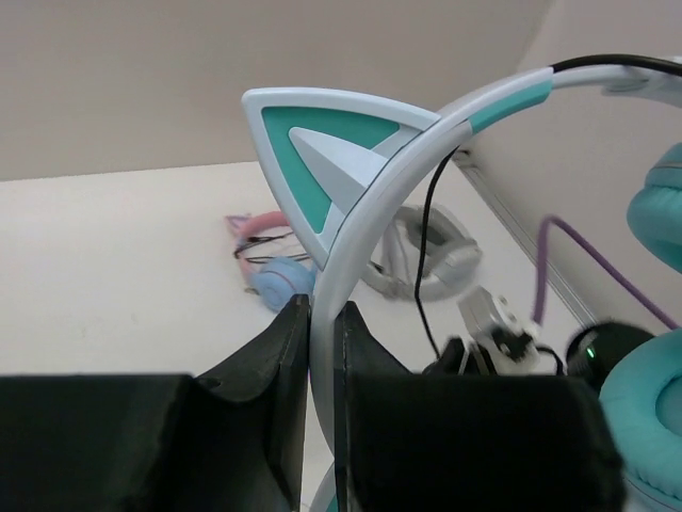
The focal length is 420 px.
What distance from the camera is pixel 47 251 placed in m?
0.624

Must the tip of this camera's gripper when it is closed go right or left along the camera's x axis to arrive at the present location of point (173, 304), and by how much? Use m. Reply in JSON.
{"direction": "left", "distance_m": 0.241}

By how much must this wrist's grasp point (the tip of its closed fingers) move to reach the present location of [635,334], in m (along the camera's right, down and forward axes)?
(0.223, 0.038, 0.155)

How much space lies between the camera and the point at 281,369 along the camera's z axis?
8.4cm

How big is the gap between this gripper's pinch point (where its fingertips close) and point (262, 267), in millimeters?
487

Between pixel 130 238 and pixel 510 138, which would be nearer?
pixel 130 238

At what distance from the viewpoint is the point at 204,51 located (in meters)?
0.638

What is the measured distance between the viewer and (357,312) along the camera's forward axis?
0.419ft

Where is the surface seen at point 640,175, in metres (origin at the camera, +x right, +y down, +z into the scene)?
(0.515, -0.145, 0.710)

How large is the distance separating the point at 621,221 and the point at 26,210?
101.7 cm

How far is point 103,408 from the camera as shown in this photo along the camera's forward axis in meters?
0.033

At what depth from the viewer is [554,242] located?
89.3 centimetres

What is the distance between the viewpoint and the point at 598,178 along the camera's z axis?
0.780m

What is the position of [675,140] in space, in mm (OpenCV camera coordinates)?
(529, -189, 655)

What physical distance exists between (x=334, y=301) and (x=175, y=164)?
0.755 meters

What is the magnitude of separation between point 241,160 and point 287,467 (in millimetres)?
826

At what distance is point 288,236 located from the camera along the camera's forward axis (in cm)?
74.0

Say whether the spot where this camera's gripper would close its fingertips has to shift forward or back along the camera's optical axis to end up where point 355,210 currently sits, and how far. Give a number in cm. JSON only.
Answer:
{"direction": "back", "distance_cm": 3.3}

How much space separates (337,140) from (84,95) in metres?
0.675

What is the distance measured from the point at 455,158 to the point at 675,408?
0.957 meters

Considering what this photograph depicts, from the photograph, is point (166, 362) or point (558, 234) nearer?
point (166, 362)

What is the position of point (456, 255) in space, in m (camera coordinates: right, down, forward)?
(0.185, -0.007, 0.670)

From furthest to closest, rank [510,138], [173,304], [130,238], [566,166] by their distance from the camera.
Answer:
1. [510,138]
2. [566,166]
3. [130,238]
4. [173,304]

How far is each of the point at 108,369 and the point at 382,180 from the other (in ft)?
1.802

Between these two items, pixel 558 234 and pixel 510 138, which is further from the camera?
pixel 510 138

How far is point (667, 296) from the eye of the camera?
0.704m

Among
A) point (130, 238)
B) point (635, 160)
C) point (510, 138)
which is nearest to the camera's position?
point (130, 238)
